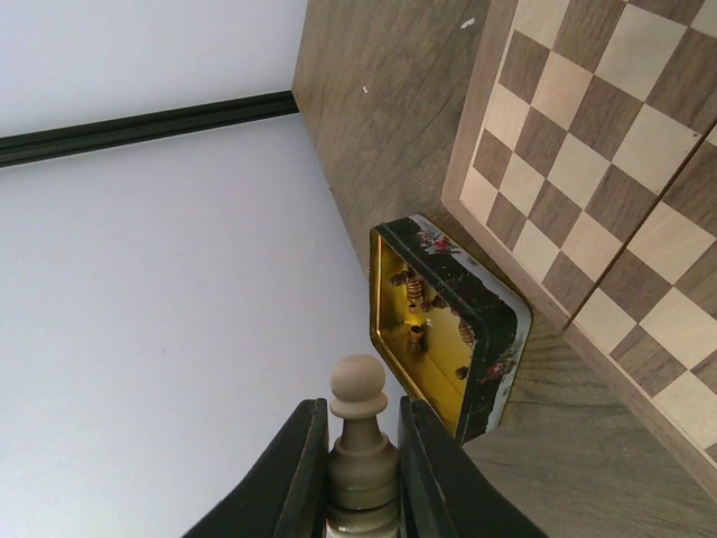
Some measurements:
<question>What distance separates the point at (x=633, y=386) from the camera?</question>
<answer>The z-distance from the camera to the point at (x=633, y=386) is 24.0 centimeters.</answer>
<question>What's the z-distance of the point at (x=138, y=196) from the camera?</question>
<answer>The range from the camera to the point at (x=138, y=196) is 66.6 centimeters.</answer>
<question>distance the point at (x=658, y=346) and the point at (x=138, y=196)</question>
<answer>A string stretched from the point at (x=658, y=346) to the point at (x=138, y=196) would measure 67.7 centimeters.</answer>
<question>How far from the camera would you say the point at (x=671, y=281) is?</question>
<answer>From the look of it, the point at (x=671, y=281) is 20.3 centimeters from the camera.</answer>
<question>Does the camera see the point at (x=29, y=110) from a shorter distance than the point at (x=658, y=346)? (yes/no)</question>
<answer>No.</answer>
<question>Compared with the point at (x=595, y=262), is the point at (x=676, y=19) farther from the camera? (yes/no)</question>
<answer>No.</answer>
